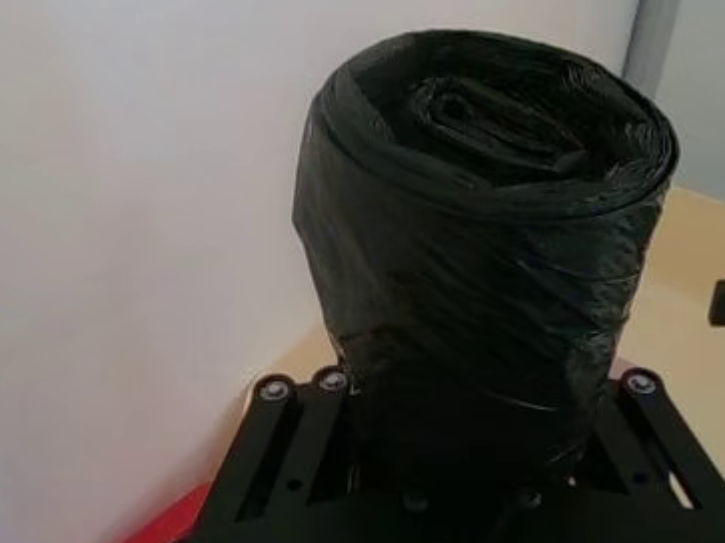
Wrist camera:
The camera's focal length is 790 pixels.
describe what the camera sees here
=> A roll of black plastic bags sits between the black gripper's jaws, with a pale wall, a tan surface and a bit of something red behind.
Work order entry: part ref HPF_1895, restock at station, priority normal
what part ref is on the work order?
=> The part ref is HPF_1895.
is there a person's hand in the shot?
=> No, no hand visible.
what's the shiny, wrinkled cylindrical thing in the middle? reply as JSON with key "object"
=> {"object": "roll of black plastic bags"}
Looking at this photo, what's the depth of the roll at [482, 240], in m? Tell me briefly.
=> The roll at [482, 240] sits 0.095 m from the camera.
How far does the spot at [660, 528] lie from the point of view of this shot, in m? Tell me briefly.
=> From the lens, the spot at [660, 528] is about 0.111 m away.
